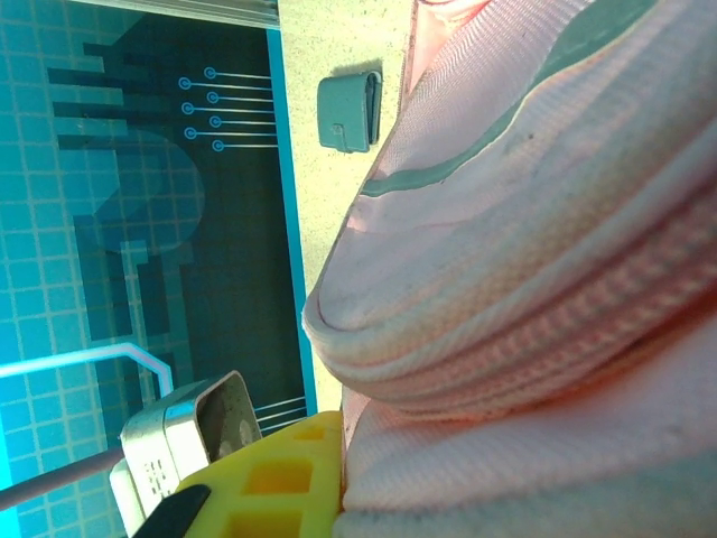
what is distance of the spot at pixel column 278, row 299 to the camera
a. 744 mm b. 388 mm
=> a.
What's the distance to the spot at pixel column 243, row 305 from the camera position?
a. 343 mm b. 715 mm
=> b.
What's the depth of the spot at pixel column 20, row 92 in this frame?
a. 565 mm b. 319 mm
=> a.
